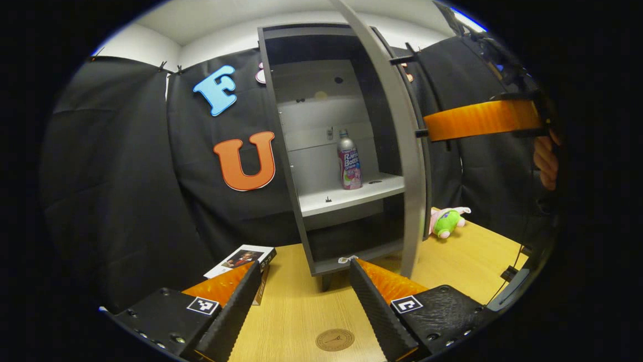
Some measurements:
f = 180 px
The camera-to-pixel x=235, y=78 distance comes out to seven hundred forty millimetres.
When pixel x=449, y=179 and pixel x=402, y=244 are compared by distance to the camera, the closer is pixel x=402, y=244.
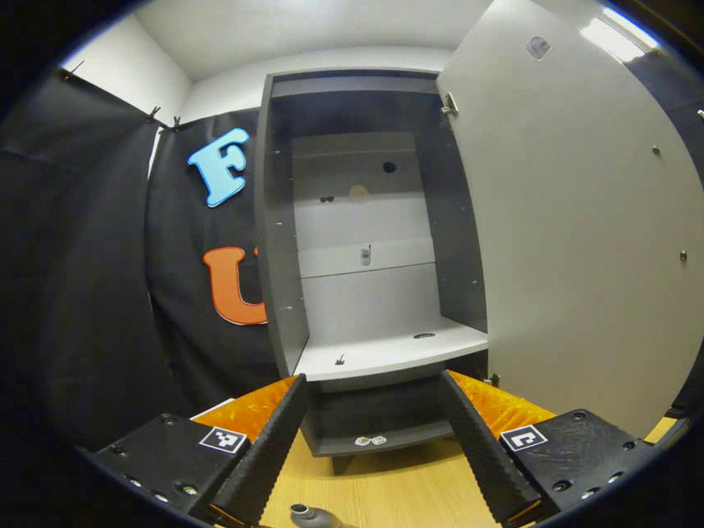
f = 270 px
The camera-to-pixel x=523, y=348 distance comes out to three hundred eight millimetres.
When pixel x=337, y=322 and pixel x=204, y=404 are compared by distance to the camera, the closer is pixel x=337, y=322.
